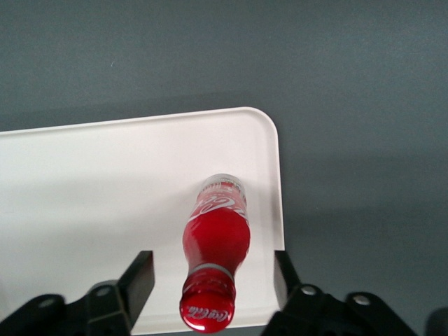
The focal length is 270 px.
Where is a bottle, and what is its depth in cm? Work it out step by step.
Position in the image: (217, 234)
Edge pixels: (185, 252), (246, 255)
Apparent size = √((246 - 185)² + (255 - 252)²) = 61 px
True size ≈ 3.9 cm
Distance from the camera = focal length × true size / apparent size = 270 × 3.9 / 61 = 17.3 cm
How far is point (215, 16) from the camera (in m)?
0.272
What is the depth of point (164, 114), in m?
0.290
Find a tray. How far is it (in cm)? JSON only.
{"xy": [95, 194], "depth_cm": 30.5}
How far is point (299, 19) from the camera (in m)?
0.272
